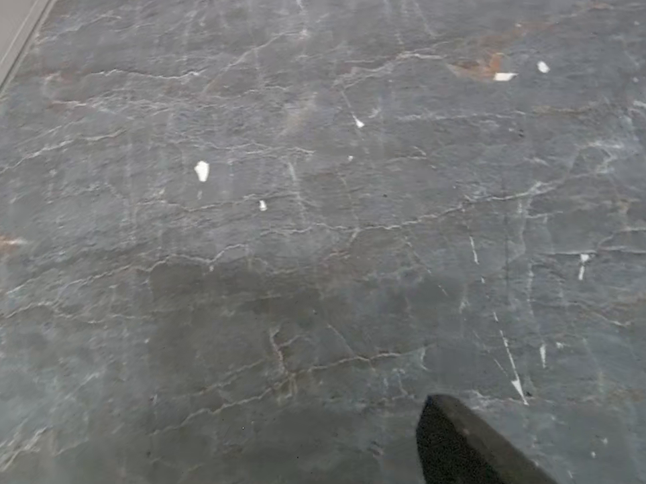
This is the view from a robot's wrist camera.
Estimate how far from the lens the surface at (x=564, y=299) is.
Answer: Around 16.9cm.
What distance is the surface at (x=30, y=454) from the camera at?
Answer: Roughly 15.6cm.
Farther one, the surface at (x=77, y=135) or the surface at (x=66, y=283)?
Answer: The surface at (x=77, y=135) is more distant.
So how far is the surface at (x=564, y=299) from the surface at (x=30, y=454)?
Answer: Just about 18.9cm.
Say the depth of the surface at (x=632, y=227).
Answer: Depth: 17.7cm.
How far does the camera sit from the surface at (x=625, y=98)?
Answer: 19.4cm from the camera.
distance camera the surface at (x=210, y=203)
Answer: 19.0cm or so.
